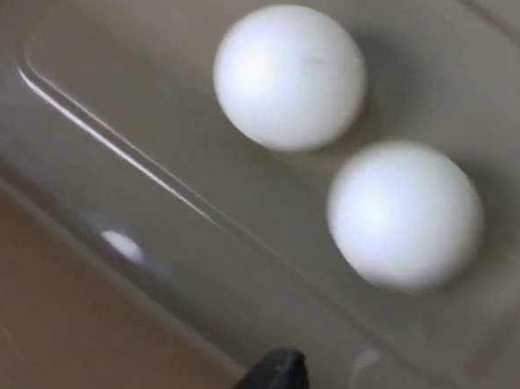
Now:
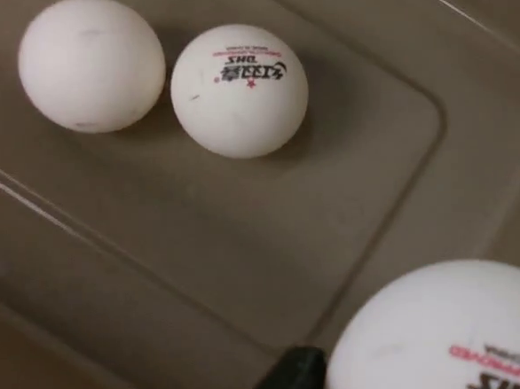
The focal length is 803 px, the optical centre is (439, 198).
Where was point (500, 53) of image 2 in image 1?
out of view
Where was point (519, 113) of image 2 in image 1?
out of view
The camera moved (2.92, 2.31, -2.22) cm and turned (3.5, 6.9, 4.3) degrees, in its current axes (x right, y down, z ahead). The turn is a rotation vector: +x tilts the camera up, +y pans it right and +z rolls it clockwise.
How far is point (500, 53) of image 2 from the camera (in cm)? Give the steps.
In image 1: out of view, so can't triangulate
Depth ≈ 28.0 cm
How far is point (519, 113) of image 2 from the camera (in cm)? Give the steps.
In image 1: out of view, so can't triangulate
Depth ≈ 27.6 cm
